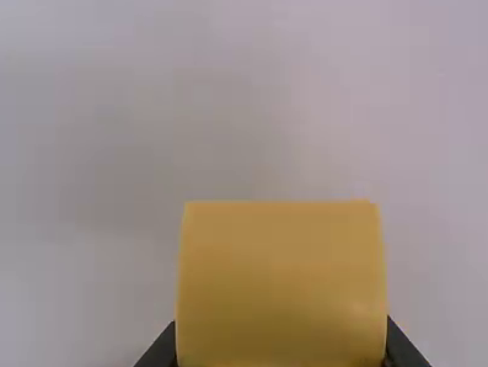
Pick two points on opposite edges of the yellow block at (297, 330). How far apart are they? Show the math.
True size: about 3.4 cm
Edge pixels: (177, 330), (385, 330)
Size in pixels = 385 - 177 = 208 px
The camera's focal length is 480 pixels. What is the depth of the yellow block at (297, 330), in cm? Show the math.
Distance from the camera = focal length * true size / size in pixels = 480 * 3.4 / 208 = 7.8 cm
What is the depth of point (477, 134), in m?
0.15
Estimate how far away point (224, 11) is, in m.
0.14
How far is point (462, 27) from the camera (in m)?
0.15
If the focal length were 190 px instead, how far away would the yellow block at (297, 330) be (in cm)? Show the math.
Distance from the camera = focal length * true size / size in pixels = 190 * 3.4 / 208 = 3.1 cm
